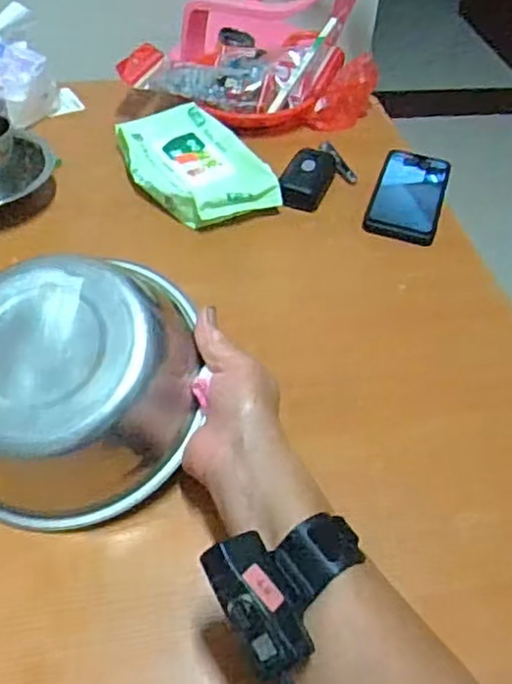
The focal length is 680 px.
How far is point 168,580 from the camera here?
458mm

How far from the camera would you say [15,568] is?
0.462m

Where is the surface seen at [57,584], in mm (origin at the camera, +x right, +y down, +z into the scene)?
(-128, 156, 457)

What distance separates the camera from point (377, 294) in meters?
0.670

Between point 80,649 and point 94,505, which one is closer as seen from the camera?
point 80,649

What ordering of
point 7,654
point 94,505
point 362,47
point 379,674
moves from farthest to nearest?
1. point 362,47
2. point 94,505
3. point 7,654
4. point 379,674

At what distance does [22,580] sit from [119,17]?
1.842 m

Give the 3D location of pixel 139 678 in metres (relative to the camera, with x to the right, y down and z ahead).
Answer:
(-0.070, 0.199, 0.424)

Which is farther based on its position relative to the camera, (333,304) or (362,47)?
(362,47)

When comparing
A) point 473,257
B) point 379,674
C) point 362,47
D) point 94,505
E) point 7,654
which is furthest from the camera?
point 362,47

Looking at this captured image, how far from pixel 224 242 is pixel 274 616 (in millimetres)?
436

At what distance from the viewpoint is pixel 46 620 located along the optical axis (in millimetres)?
444

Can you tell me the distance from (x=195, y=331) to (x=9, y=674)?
242mm

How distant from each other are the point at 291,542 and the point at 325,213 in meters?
0.424

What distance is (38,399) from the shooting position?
1.468 feet

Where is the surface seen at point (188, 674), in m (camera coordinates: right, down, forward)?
(-0.040, 0.197, 0.424)

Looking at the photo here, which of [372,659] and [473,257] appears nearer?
[372,659]

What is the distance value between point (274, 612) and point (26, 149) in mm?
553

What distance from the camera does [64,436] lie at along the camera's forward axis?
440 millimetres

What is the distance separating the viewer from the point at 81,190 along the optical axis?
2.458 feet

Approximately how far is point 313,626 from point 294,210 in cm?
46.3

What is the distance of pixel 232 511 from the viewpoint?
1.427 feet

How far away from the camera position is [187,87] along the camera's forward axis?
81.8 centimetres
